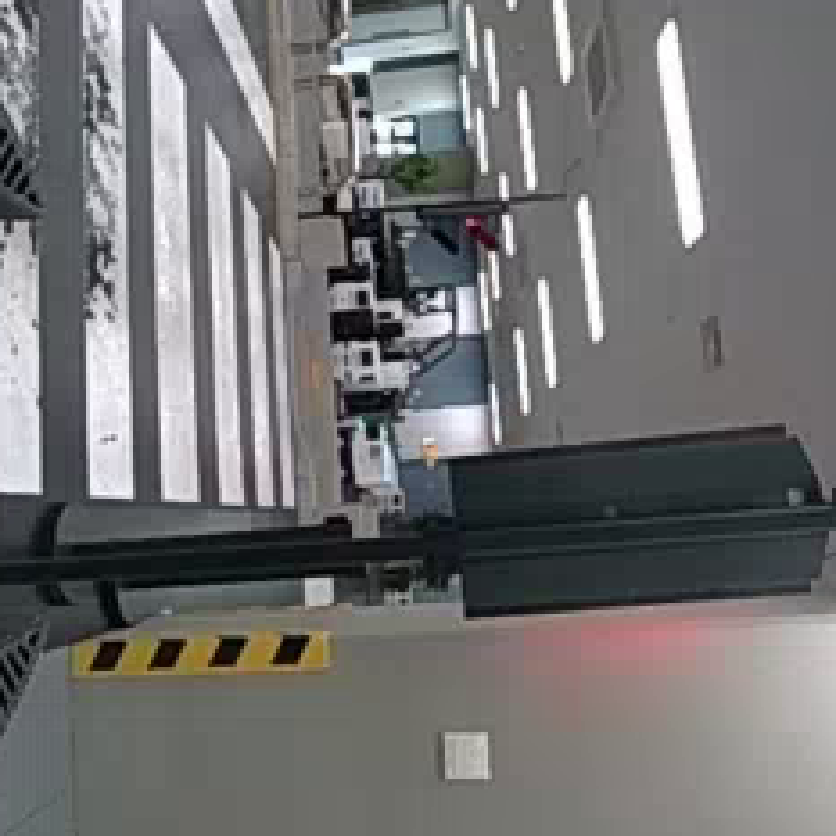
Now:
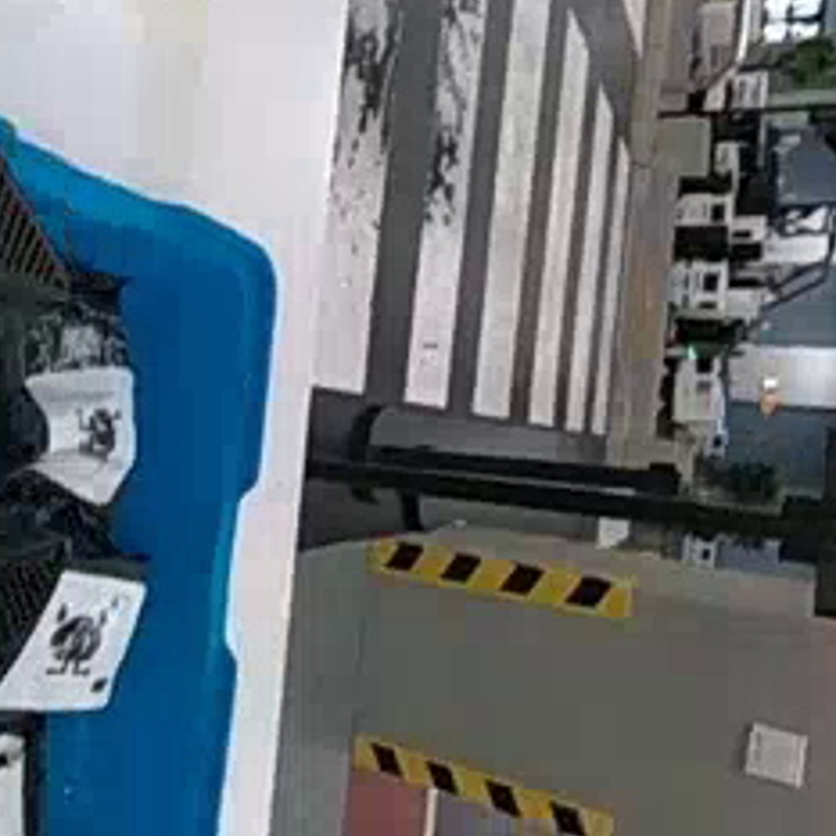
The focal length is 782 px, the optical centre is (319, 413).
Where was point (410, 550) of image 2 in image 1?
[113, 647]
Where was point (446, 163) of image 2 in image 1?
[103, 261]
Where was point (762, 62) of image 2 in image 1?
[378, 173]
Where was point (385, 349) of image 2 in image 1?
[60, 447]
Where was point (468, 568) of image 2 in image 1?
[174, 652]
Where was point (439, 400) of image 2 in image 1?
[126, 491]
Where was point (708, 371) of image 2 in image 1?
[377, 437]
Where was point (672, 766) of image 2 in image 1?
[387, 795]
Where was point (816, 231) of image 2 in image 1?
[441, 309]
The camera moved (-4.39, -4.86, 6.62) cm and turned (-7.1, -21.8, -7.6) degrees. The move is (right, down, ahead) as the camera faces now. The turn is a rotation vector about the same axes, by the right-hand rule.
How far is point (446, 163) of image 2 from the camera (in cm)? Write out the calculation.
In image 1: (103, 261)
Lens distortion: small
With the camera's turn undone = (103, 261) rotated by (7.1, 21.8, 7.6) degrees = (432, 154)
Shift in x = 432 - 446 = -14 px
Pixels from centre = 432 - 319 = 113 px
Depth = (focal length * move right - pixels from centre * move ahead) / shift = (782 * (-4.39) - 113 * 6.62) / (-14) = (-3432.98 - 748.06) / (-14) = -4181.04 / (-14) = 298.6 cm
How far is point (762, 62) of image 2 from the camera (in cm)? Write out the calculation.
In image 1: (378, 173)
Lens distortion: small
With the camera's turn undone = (378, 173) rotated by (7.1, 21.8, 7.6) degrees = (760, 58)
Shift in y = 58 - 62 = -4 px, too small to triangulate
Estimated depth ~ 651.0 cm
